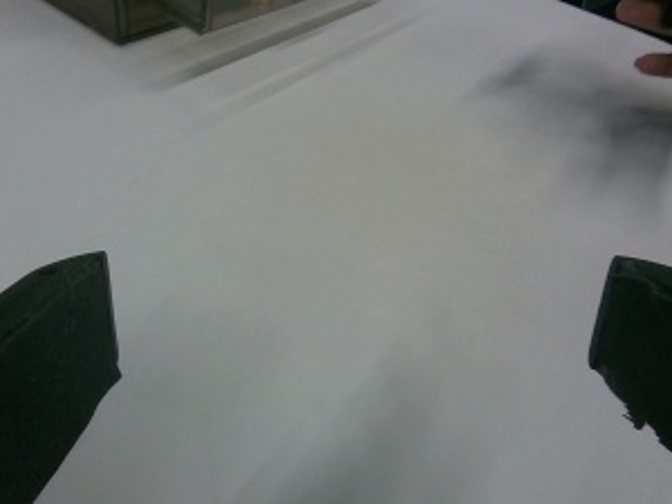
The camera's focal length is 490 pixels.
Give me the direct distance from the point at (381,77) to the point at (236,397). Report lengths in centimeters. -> ~24.5 centimeters
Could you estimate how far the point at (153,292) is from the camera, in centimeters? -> Maybe 18.1 centimeters.
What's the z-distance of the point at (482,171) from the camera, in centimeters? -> It's roughly 28.1 centimeters from the lens.
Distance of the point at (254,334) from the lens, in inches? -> The point at (254,334) sits about 7.1 inches away.
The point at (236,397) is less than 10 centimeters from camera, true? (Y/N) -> N
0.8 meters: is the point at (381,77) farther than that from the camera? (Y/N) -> N
